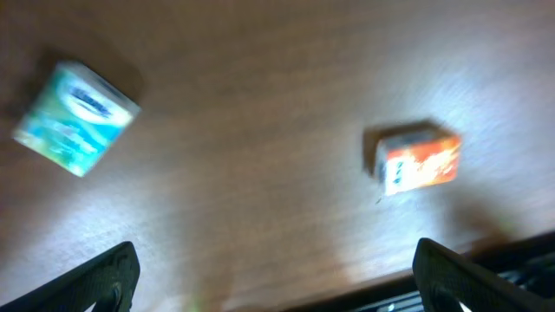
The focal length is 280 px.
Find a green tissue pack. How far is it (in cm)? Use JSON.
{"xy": [80, 116], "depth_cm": 20.7}
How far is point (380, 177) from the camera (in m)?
0.296
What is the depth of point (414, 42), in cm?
24.2
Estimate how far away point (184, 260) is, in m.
0.326
